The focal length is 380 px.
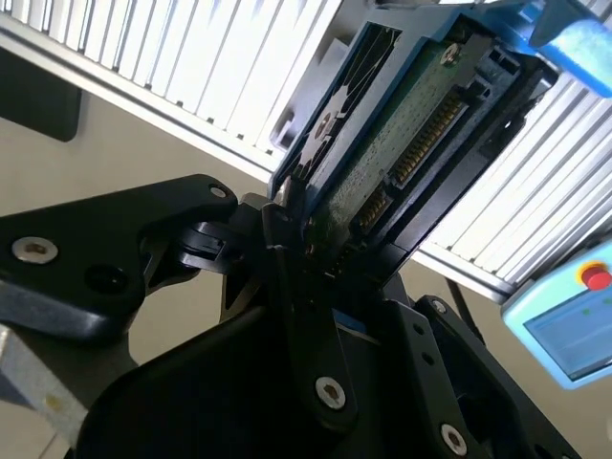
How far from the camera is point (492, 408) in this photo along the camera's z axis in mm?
93

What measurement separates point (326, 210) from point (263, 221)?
2.2 cm

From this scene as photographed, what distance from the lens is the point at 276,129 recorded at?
451 millimetres

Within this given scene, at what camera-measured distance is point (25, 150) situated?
137.6cm

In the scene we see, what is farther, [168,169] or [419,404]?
[168,169]

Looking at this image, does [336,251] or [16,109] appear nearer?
[336,251]

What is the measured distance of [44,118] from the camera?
1.25 m

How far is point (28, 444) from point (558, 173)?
9.298ft

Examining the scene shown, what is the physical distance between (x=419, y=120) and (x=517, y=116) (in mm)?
23

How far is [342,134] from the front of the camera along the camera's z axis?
0.439 feet

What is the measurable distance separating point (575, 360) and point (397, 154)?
2.059 feet

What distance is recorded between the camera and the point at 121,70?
438 mm

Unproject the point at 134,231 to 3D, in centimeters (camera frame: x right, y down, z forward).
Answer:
(-3.7, 0.1, 8.2)

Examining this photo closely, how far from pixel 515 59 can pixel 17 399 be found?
0.12m

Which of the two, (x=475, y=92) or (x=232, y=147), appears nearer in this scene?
(x=475, y=92)

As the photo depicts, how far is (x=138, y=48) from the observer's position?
0.42m

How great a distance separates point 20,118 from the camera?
49.25 inches

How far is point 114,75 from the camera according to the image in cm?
44.1

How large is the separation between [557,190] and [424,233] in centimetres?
46.5

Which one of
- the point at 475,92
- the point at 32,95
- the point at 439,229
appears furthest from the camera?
the point at 32,95

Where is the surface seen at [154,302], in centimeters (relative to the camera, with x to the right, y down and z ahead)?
(-68.2, 34.2, 171.7)

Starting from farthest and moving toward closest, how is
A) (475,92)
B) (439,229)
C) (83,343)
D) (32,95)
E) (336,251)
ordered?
(32,95), (439,229), (336,251), (475,92), (83,343)

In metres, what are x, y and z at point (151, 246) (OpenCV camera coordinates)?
(-0.036, 0.004, 0.090)
